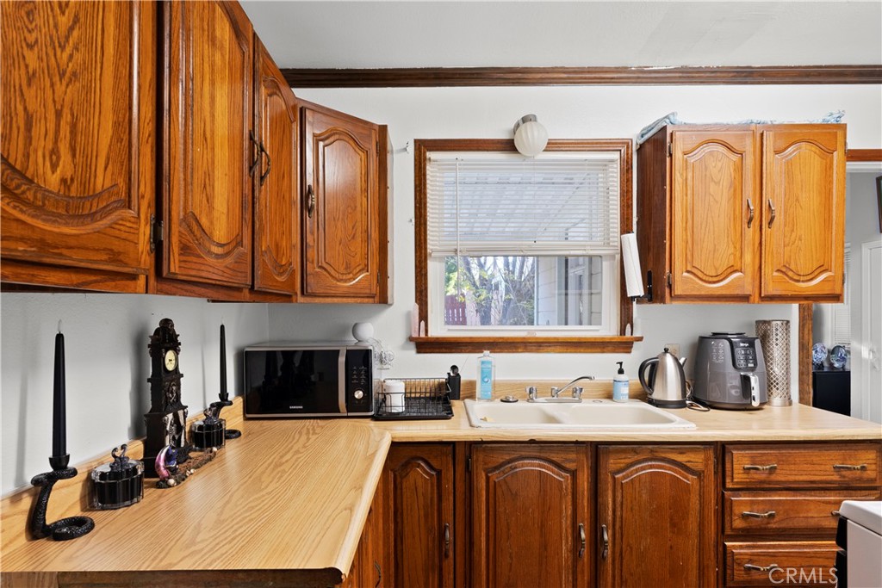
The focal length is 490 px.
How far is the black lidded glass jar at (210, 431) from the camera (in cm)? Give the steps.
Edges: (208, 407), (208, 448)
Real size ≈ 13.0 cm
Apparent size = 448 - 407 = 41 px
Depth = focal length · real size / apparent size = 490 · 13.0 / 41 = 155.4 cm
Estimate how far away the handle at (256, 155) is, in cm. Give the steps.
Edges: (252, 129), (253, 176)
Real size ≈ 12.4 cm
Apparent size = √((253 - 252)² + (176 - 129)²) = 47 px
Depth = focal length · real size / apparent size = 490 · 12.4 / 47 = 129.3 cm
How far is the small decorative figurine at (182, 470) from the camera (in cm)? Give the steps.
Edges: (156, 457), (215, 457)
Real size ≈ 16.3 cm
Apparent size = 215 - 156 = 59 px
Depth = focal length · real size / apparent size = 490 · 16.3 / 59 = 135.4 cm
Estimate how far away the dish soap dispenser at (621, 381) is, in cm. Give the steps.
Edges: (621, 361), (620, 402)
Real size ≈ 18.4 cm
Apparent size = √((621 - 620)² + (402 - 361)²) = 41 px
Depth = focal length · real size / apparent size = 490 · 18.4 / 41 = 219.9 cm
